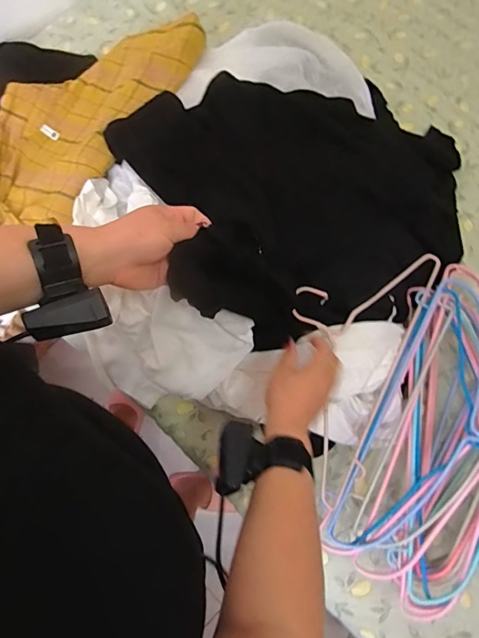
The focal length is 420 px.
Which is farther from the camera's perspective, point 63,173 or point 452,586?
point 63,173

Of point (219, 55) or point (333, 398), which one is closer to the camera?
point (333, 398)

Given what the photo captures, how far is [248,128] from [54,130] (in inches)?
18.06

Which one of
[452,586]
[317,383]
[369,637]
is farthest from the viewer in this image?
[369,637]

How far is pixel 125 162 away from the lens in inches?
26.66

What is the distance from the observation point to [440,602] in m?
0.550

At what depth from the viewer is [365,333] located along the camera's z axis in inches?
25.01

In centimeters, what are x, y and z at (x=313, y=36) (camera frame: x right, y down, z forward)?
(14.1, -53.7, 79.8)

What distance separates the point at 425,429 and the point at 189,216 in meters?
0.519

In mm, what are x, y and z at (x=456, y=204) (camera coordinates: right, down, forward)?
(402, -213, 777)

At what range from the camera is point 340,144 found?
1.995ft

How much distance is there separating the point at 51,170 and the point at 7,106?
18.1 cm

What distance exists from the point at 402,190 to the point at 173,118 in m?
0.375

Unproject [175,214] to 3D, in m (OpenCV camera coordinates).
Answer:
(-0.066, -0.106, 0.427)

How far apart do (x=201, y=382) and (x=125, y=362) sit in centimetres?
18.3

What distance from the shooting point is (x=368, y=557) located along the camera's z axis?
2.156 feet

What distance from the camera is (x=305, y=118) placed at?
58.8 centimetres

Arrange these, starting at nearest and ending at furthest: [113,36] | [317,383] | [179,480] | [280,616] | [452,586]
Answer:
1. [280,616]
2. [317,383]
3. [452,586]
4. [113,36]
5. [179,480]

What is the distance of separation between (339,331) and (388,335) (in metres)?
0.085

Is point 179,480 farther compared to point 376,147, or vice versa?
point 179,480

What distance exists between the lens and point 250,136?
585mm

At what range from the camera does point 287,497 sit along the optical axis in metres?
0.374

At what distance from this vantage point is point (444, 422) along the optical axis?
2.249 feet
